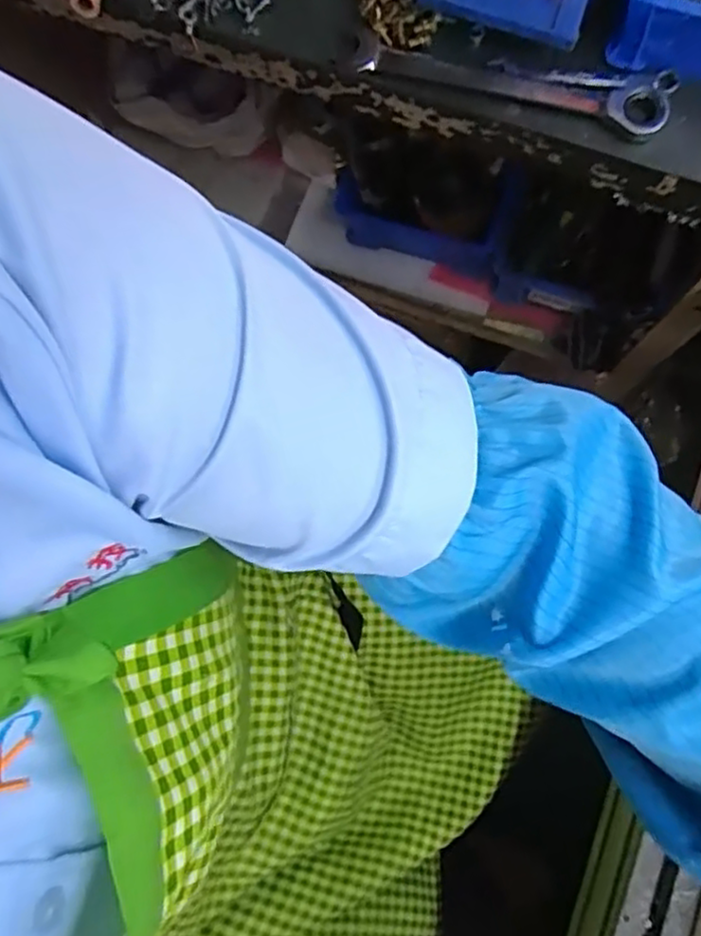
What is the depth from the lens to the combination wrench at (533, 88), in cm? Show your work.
Opposite edges: (351, 64), (669, 110)
True size across the view ≈ 22.2 cm
Size in the image = √((669 − 351)² + (110 − 64)²) = 321 px
Focal length ≈ 680 px
Distance = focal length × true size ÷ size in the image = 680 × 22.2 ÷ 321 = 47.0 cm
